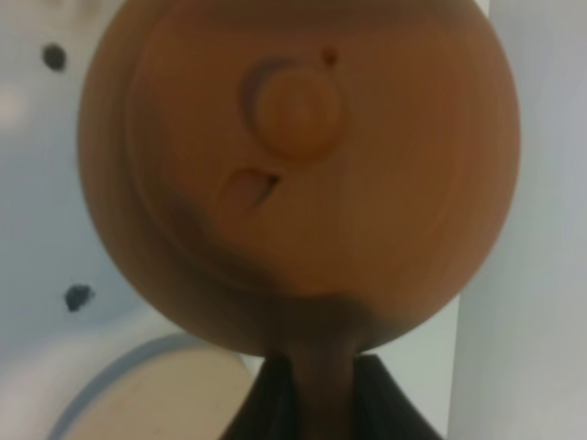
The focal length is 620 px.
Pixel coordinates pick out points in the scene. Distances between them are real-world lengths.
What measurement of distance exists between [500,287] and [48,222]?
1.056 feet

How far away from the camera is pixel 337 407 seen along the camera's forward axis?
0.104 meters

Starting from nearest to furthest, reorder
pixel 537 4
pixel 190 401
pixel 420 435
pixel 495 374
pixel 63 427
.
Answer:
1. pixel 420 435
2. pixel 63 427
3. pixel 190 401
4. pixel 537 4
5. pixel 495 374

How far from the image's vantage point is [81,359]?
218mm

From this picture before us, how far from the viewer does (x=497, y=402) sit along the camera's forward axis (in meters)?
0.450

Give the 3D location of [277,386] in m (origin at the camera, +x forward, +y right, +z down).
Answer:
(0.101, -0.003, 0.027)

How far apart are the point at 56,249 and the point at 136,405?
0.230ft

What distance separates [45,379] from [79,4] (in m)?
0.122

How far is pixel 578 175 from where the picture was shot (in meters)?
0.371

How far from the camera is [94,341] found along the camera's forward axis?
220mm

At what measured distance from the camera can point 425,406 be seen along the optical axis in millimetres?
437

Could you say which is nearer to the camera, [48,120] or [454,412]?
[48,120]

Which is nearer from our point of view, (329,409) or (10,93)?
(329,409)

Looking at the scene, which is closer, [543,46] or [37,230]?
[37,230]

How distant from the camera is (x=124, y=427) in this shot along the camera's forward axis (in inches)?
9.06

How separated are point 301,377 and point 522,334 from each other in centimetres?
35.5

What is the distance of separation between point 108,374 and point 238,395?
0.219 ft

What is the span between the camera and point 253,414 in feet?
0.306

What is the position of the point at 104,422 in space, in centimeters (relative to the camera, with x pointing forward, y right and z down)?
(22.4, -6.8, 7.3)

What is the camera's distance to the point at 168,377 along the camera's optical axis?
24.1 cm

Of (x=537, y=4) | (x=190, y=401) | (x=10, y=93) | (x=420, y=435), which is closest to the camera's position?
(x=420, y=435)

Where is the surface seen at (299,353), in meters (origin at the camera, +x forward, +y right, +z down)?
(0.111, 0.001, 0.024)
